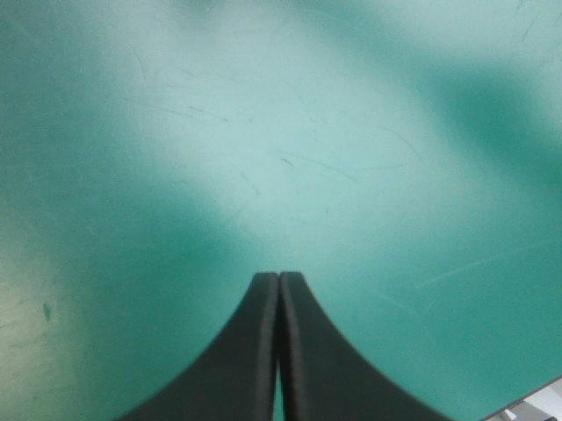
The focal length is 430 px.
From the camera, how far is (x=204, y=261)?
9.61 inches

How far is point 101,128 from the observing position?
0.235m

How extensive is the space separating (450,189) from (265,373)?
9.08 inches

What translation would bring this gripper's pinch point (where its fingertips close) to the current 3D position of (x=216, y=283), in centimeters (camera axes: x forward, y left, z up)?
(12.5, 3.6, -2.2)

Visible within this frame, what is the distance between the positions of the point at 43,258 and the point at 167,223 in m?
0.065

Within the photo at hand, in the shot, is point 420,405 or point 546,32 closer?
point 420,405

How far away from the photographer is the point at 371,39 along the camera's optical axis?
0.262 meters

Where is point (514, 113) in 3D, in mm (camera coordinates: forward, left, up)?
(280, -151, 48)

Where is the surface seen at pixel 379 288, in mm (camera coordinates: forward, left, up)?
(263, -62, -60)

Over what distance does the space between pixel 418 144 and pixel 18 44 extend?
230mm

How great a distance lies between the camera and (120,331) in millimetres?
236

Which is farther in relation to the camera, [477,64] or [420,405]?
[477,64]

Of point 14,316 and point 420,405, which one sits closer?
point 420,405

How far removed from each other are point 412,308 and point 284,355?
0.641ft

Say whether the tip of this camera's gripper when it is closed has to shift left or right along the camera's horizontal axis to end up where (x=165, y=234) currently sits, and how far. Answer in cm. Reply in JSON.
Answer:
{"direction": "left", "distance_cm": 6.4}

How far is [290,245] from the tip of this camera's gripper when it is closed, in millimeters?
133

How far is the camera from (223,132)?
247mm

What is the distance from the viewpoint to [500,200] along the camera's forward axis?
0.912ft

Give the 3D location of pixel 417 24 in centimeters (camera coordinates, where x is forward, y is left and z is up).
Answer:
(26.8, -8.6, 10.1)

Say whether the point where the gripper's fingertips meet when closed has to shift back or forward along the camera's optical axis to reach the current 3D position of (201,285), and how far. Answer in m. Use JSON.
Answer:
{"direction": "forward", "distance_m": 0.124}

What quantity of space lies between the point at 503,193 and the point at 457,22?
112 mm

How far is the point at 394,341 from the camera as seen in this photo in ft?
0.867

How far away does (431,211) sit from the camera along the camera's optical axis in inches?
10.61

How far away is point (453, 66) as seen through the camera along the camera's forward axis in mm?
272
